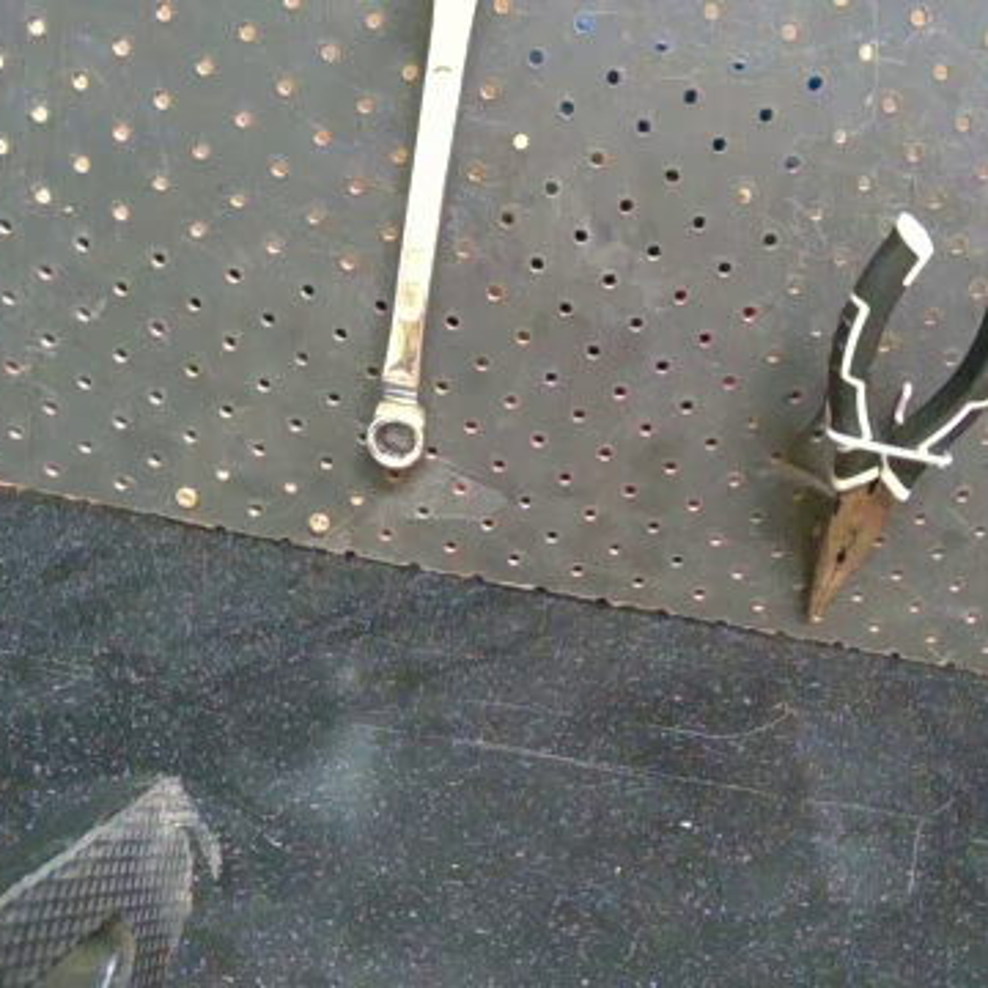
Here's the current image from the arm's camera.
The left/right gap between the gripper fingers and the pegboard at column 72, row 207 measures 19.8 cm to the left.
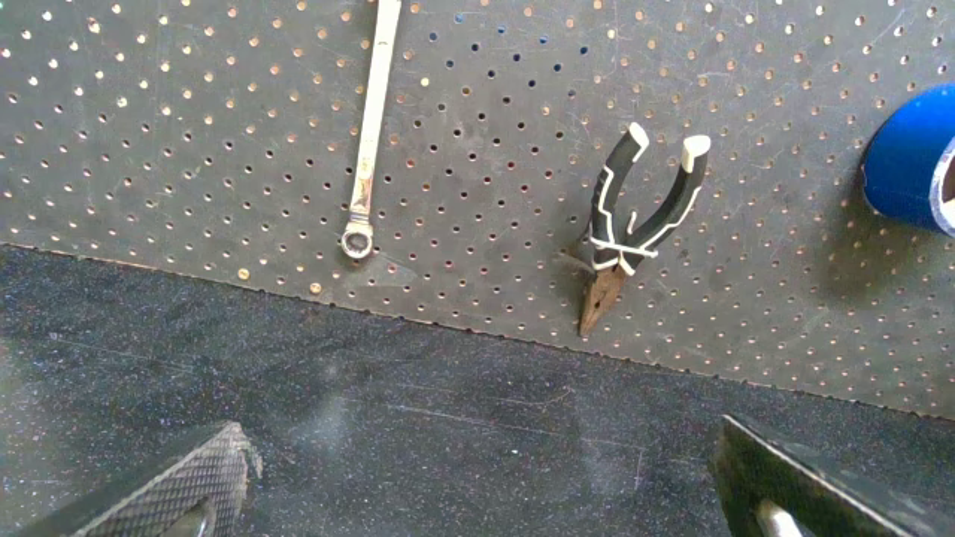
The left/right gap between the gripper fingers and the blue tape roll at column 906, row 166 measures 24.8 cm to the right.
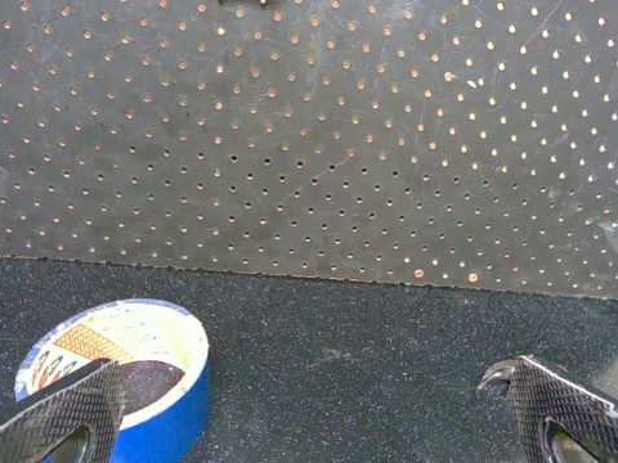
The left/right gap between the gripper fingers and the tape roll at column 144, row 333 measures 10.8 cm to the left.
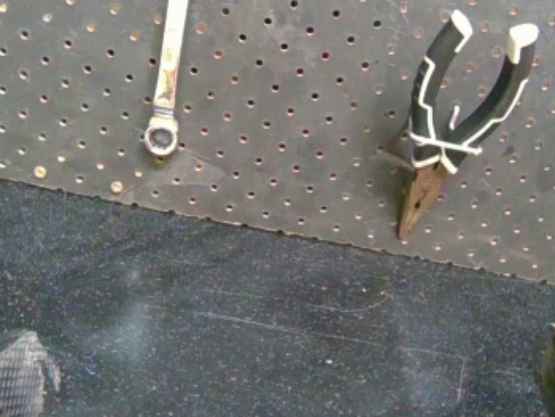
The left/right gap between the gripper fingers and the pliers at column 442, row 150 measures 8.5 cm to the right.
